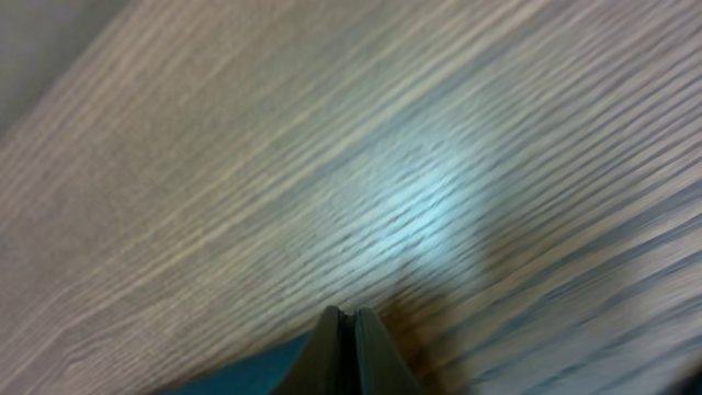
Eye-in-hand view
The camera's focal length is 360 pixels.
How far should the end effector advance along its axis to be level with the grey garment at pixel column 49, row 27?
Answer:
Approximately 0.170 meters.
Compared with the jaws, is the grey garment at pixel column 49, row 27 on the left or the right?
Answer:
Pretty sure it's left.
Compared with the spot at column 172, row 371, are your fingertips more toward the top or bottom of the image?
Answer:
The fingertips are nearer the top of the image than the spot at column 172, row 371.
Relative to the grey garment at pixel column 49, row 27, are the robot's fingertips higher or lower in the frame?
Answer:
In the frame, the robot's fingertips appear lower than the grey garment at pixel column 49, row 27.
